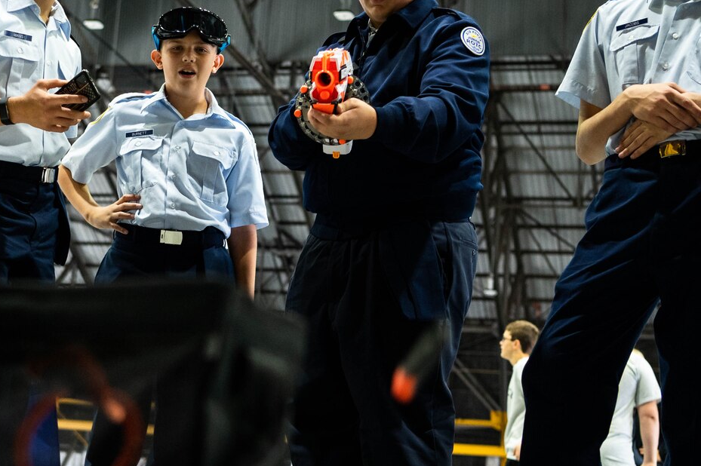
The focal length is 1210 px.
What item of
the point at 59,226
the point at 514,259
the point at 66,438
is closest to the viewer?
the point at 59,226

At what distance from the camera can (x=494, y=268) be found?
21.0 metres

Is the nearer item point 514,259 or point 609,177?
point 609,177

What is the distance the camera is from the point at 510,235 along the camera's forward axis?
909 inches

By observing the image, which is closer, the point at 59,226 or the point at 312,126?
the point at 312,126

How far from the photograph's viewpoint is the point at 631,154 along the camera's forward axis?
3106mm

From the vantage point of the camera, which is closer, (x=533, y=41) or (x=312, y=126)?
(x=312, y=126)

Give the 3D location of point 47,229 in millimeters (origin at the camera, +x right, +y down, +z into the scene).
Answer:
(-878, -13, 3446)

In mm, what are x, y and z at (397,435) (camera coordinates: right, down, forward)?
(116, 503, 2997)

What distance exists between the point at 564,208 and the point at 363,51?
18911mm

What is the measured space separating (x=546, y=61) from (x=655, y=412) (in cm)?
1137

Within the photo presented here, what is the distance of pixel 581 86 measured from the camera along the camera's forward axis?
3388 millimetres

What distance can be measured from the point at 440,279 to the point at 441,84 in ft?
1.66

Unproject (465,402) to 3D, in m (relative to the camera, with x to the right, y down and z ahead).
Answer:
(2.71, 4.02, 28.86)

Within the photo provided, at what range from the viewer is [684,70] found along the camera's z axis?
3.15 m

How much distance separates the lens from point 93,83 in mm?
3095

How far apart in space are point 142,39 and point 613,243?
636 inches

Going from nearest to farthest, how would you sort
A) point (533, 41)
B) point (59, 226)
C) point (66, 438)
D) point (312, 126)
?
point (312, 126)
point (59, 226)
point (533, 41)
point (66, 438)

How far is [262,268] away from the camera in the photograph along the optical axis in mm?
25617

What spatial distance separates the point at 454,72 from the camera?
324cm

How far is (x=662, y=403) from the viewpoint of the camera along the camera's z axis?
9.85ft

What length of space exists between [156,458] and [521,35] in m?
16.5

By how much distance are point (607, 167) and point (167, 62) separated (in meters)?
1.51
